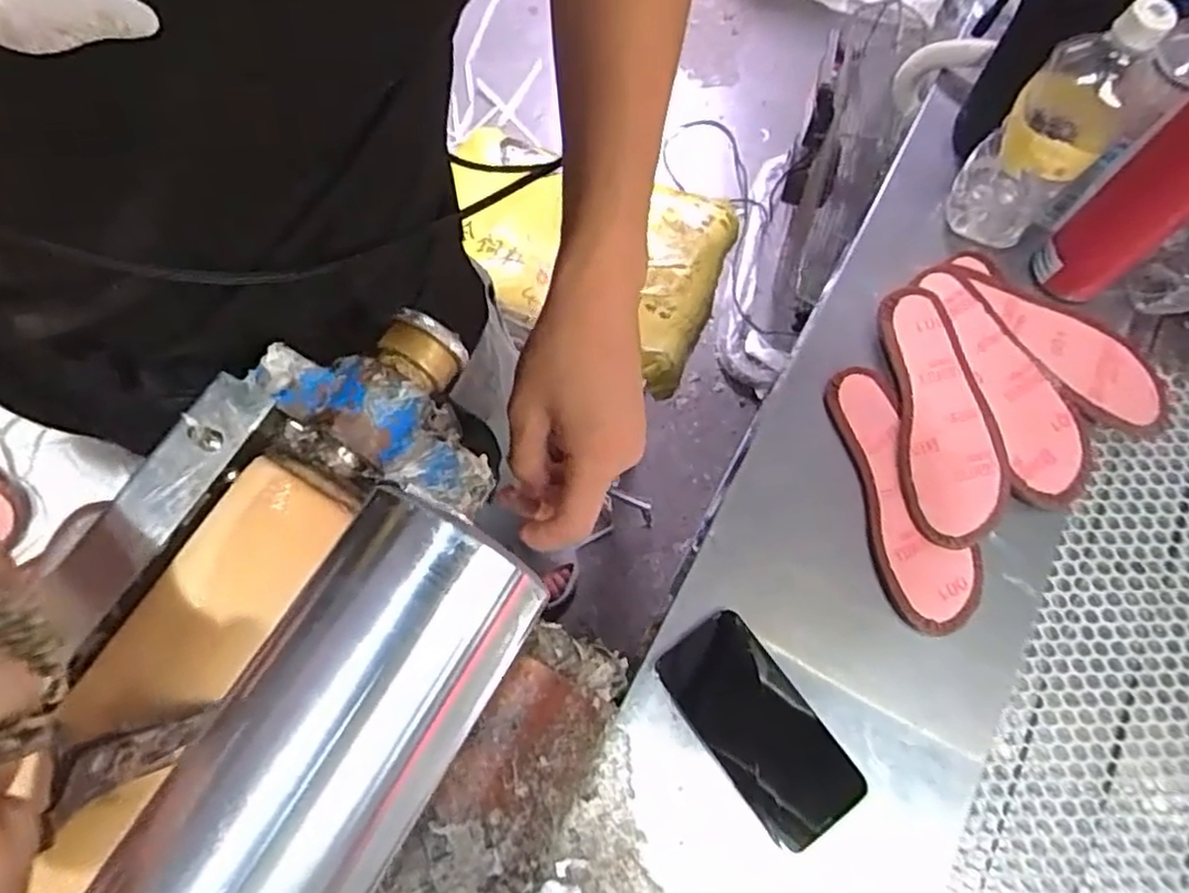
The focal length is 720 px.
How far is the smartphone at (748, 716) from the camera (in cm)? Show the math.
Opposite edges: (683, 634), (831, 826)
Actual span across the view ≈ 17.3 cm
Span in the image = √((831 − 683)² + (826 − 634)²) = 242 px
Depth = focal length × actual span ÷ span in the image = 720 × 17.3 ÷ 242 = 51.5 cm
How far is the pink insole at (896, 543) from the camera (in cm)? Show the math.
Opposite edges: (827, 385), (963, 625)
Actual span across the view ≈ 21.8 cm
Span in the image = √((963 − 827)² + (625 − 385)²) = 276 px
Depth = focal length × actual span ÷ span in the image = 720 × 21.8 ÷ 276 = 56.9 cm
